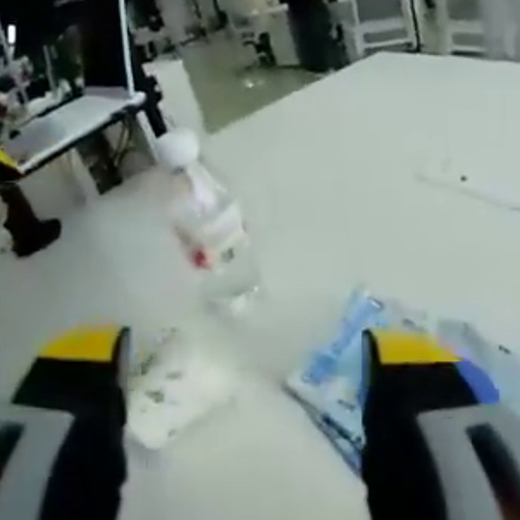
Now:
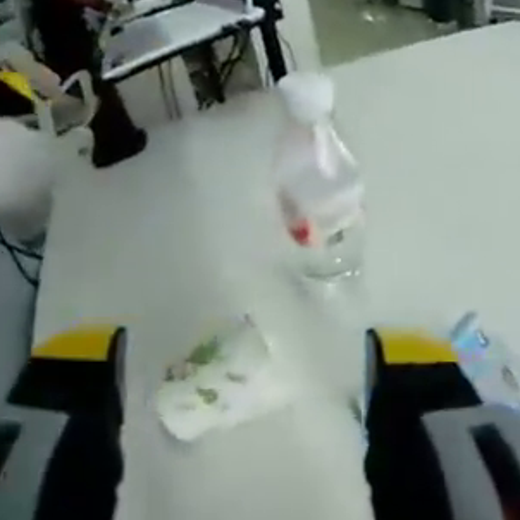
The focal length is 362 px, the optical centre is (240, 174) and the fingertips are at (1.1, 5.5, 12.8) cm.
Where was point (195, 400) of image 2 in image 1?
[146, 402]
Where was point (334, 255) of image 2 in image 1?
[233, 274]
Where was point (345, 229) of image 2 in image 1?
[234, 247]
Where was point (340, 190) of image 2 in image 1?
[220, 213]
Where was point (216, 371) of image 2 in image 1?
[157, 373]
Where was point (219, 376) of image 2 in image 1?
[161, 377]
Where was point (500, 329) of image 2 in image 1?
[394, 294]
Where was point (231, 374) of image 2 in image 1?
[170, 373]
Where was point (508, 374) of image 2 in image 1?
[409, 323]
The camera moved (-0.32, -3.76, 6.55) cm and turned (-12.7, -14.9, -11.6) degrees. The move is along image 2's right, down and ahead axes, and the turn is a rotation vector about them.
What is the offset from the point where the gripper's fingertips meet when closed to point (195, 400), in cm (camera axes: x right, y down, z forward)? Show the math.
Match in image 1: (146, 402)
Lens distortion: large, but it has little effect on this depth
Corrected for the turn = (146, 402) rotated by (12.7, 14.9, 11.6) degrees = (216, 285)
Parallax in y = 285 - 400 = -115 px
Pixels from centre = 285 - 174 = 111 px
Depth = (focal length * move down - pixels from centre * move ahead) / parallax = (362 * (-3.76) - 111 * 6.55) / (-115) = (-1361.12 - 727.05) / (-115) = -2088.17 / (-115) = 18.2 cm
Right of the camera ≈ -2.6 cm
Down from the camera ≈ 13.3 cm
From the fingertips = (right, down, depth) - fingertips = (-2.6, 13.3, 18.2) - (1.1, 5.5, 12.8) = (-3.7, 7.8, 5.4) cm
Would the fingertips close on that exact spot? no
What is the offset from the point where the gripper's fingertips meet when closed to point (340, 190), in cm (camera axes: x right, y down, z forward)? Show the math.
Match in image 1: (220, 213)
Lens distortion: small
Corrected for the turn = (220, 213) rotated by (12.7, 14.9, 11.6) degrees = (316, 137)
Parallax in y = 137 - 190 = -53 px
Pixels from centre = 137 - 174 = -37 px
Depth = (focal length * move down - pixels from centre * move ahead) / parallax = (362 * (-3.76) - (-37) * 6.55) / (-53) = (-1361.12 - (-242.35)) / (-53) = -1118.77 / (-53) = 21.1 cm
Right of the camera ≈ 6.0 cm
Down from the camera ≈ 0.9 cm
From the fingertips = (right, down, depth) - fingertips = (6.0, 0.9, 21.1) - (1.1, 5.5, 12.8) = (4.9, -4.6, 8.3) cm
Would the fingertips close on that exact spot? no
